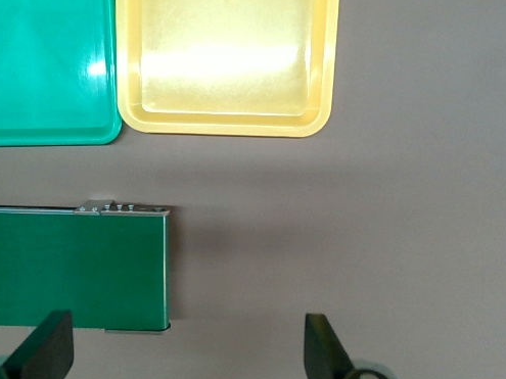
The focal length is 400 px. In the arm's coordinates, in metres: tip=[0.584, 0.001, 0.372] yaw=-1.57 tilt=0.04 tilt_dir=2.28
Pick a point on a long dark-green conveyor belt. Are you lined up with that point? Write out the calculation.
Long dark-green conveyor belt: pixel (23, 266)
Going straight down, the gripper lands at: (216, 184)
Gap right in the picture ≈ -0.239 m
Gap up in the picture ≈ -0.090 m
Picture right, in the arm's axes = (cos(yaw), sin(yaw)) = (cos(-1.57), sin(-1.57)) = (0.001, -1.000)
Picture up, in the arm's axes = (-sin(yaw), cos(yaw)) = (1.000, 0.001)
Move = gap right × picture right + gap up × picture up = -0.239 × (0.001, -1.000) + (-0.090) × (1.000, 0.001) = (-0.090, 0.239) m
Target = tip + move = (0.584, 0.001) + (-0.090, 0.239) = (0.494, 0.240) m
Length of the move = √((-0.090)² + 0.239²) = 0.255 m
Lined up (within 0.02 m)? 0.255 ≥ 0.02, so no
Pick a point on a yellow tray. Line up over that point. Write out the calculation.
Yellow tray: pixel (226, 26)
Going straight down, the gripper lands at: (216, 184)
Gap right in the picture ≈ 0.016 m
Gap up in the picture ≈ 0.203 m
Picture right, in the arm's axes = (cos(yaw), sin(yaw)) = (cos(-1.57), sin(-1.57)) = (0.001, -1.000)
Picture up, in the arm's axes = (-sin(yaw), cos(yaw)) = (1.000, 0.001)
Move = gap right × picture right + gap up × picture up = 0.016 × (0.001, -1.000) + 0.203 × (1.000, 0.001) = (0.203, -0.016) m
Target = tip + move = (0.584, 0.001) + (0.203, -0.016) = (0.787, -0.015) m
Length of the move = √(0.203² + (-0.016)²) = 0.204 m
Lined up before moving (within 0.02 m)? 0.204 ≥ 0.02, so no
